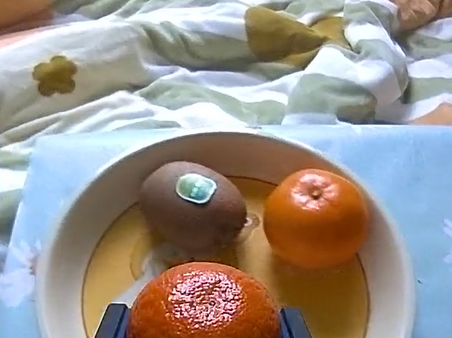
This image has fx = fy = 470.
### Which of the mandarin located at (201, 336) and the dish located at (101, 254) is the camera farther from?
Of the mandarin located at (201, 336) and the dish located at (101, 254), the more distant from the viewpoint is the dish.

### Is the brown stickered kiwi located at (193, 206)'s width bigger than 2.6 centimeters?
yes

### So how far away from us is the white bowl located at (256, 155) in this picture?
The distance between the lens and the white bowl located at (256, 155) is 29.6 centimeters.

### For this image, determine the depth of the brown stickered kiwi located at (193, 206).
From the lens, the brown stickered kiwi located at (193, 206) is about 25.1 centimeters away.

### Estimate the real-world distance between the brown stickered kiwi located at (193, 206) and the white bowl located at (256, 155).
The distance of the brown stickered kiwi located at (193, 206) from the white bowl located at (256, 155) is about 6.7 centimeters.

